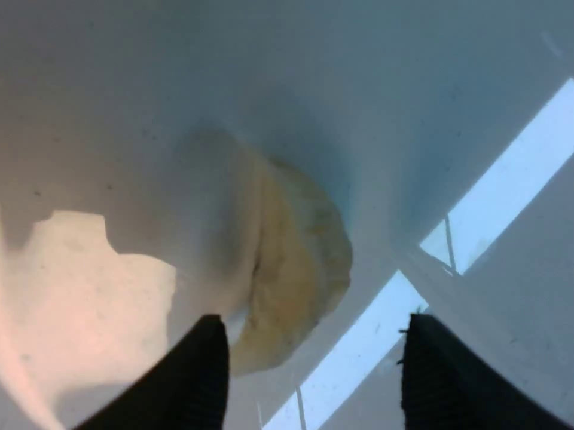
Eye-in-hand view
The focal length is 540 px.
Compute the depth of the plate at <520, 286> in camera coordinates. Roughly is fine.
The depth is 16 centimetres.

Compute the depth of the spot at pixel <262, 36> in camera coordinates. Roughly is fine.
The depth is 12 centimetres.

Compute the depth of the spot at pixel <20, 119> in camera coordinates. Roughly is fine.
The depth is 12 centimetres.

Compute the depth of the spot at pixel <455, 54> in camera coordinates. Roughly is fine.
The depth is 13 centimetres.

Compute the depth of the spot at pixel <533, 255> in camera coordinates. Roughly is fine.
The depth is 16 centimetres.

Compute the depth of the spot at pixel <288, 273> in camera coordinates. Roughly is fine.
The depth is 13 centimetres.

